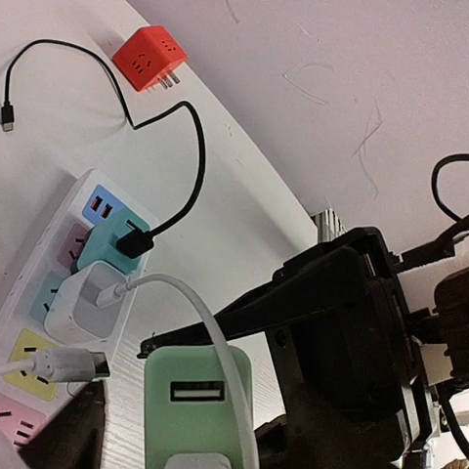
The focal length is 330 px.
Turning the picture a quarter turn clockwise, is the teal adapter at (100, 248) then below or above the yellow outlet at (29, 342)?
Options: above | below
below
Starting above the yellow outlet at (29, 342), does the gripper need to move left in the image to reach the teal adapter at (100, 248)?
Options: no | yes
no
